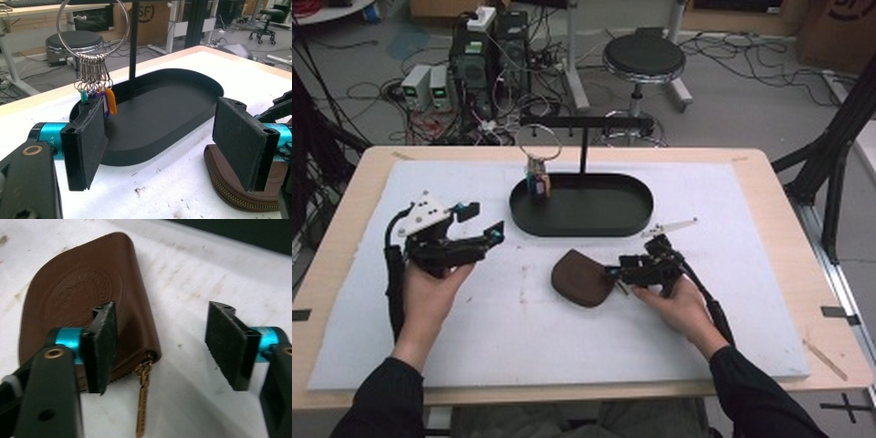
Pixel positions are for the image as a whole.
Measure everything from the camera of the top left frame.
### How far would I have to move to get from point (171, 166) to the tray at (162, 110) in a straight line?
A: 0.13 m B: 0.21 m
A

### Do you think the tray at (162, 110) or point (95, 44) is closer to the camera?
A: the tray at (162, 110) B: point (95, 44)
A

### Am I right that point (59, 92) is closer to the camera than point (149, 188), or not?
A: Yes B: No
B

